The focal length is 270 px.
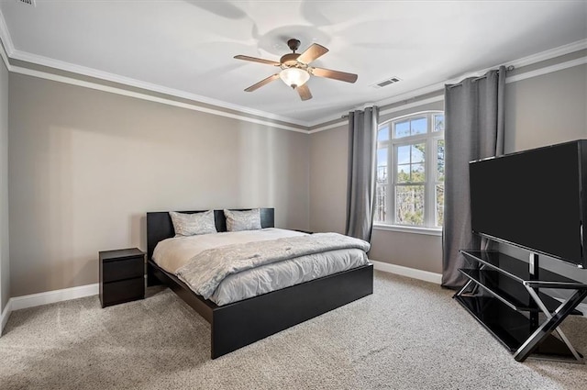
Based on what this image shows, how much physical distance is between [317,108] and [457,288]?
3.51 meters

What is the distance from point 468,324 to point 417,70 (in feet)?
9.61

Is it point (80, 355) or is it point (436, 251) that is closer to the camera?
point (80, 355)

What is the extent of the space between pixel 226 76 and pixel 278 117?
1882 mm

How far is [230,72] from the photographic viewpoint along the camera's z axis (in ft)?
11.3

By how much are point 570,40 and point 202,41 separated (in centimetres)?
370

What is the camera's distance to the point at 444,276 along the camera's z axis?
3.65m

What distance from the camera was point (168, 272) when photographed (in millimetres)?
3039

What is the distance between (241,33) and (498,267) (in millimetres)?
3284

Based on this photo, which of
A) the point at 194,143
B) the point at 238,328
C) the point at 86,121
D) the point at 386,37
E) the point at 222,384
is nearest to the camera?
the point at 222,384

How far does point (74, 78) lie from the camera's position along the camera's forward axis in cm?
331

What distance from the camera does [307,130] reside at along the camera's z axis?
5898mm

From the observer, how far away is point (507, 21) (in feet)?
8.00

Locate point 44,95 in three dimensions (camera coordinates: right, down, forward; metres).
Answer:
(-2.84, -1.13, 3.14)

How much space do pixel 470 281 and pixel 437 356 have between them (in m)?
1.46

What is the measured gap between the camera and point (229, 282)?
2215 millimetres

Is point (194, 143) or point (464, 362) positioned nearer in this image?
point (464, 362)

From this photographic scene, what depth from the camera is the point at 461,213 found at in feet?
11.6

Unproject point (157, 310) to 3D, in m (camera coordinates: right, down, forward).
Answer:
(-1.46, 1.24, 2.95)

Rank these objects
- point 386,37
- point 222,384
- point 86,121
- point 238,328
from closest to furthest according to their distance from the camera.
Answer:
1. point 222,384
2. point 238,328
3. point 386,37
4. point 86,121

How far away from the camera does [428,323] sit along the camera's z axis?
2697 mm

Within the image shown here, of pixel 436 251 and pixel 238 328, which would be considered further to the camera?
pixel 436 251

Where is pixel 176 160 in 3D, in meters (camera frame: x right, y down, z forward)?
(-1.74, -0.52, 4.09)
